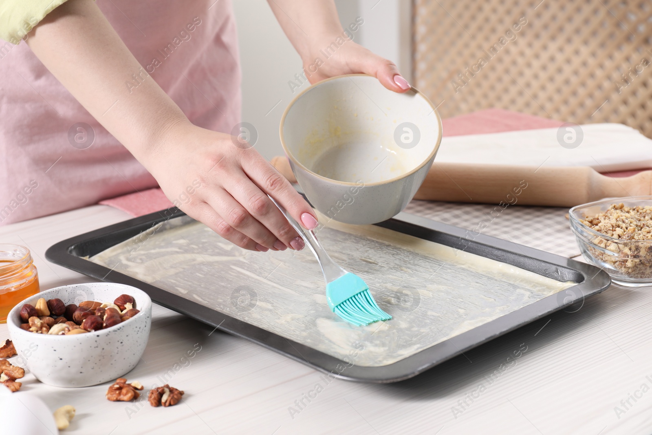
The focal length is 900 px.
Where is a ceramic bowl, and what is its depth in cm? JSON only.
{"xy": [360, 146], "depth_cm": 80.5}
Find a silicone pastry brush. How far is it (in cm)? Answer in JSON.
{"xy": [340, 283], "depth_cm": 67.9}
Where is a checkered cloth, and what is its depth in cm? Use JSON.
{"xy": [507, 224], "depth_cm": 84.7}
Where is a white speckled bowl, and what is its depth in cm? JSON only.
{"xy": [86, 346], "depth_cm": 58.4}
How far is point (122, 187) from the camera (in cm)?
96.9
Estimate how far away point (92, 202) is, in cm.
95.6
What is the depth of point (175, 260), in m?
0.78
